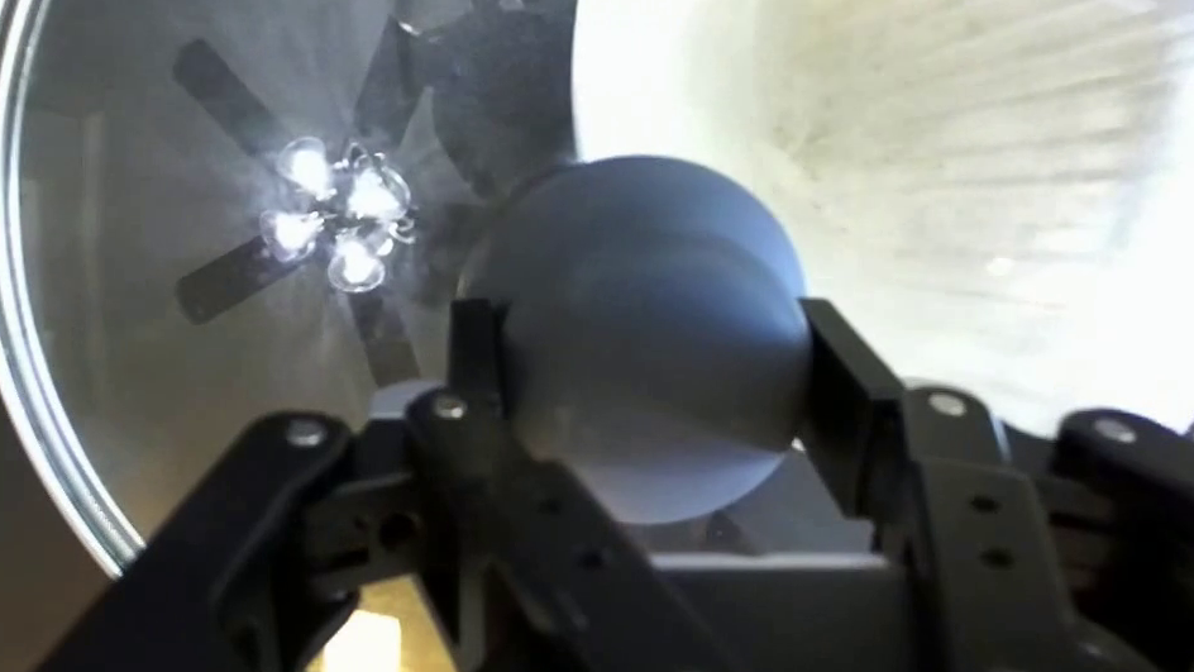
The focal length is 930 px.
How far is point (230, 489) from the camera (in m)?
0.107
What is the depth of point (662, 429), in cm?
14.8
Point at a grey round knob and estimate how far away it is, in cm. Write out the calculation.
Pixel: (653, 384)
Opposite edges: (594, 162), (712, 512)
Span in the image = √((712 - 594)² + (512 - 162)²) = 369 px
True span ≈ 6.4 cm
Distance = focal length · true span / span in the image = 930 · 6.4 / 369 = 16.1 cm
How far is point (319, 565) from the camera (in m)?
0.114
